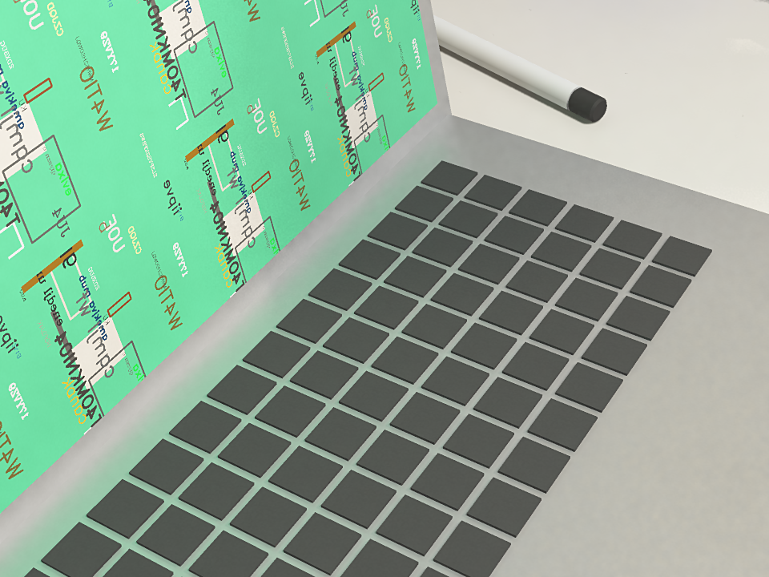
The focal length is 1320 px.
closer to camera: the marker @ (521, 71) or point (543, 235)?
point (543, 235)
point (694, 223) vs point (521, 560), which is further away
point (694, 223)
What is the depth value of point (187, 372)?
~0.430 m
distance camera point (658, 417)
~0.409 m
Estimate how far from the lens point (313, 276) is.
~0.465 m
Give me the range from the camera to point (437, 388).
~0.420 m
Please estimate how far the marker @ (521, 71) lies from point (658, 417).
~0.211 m
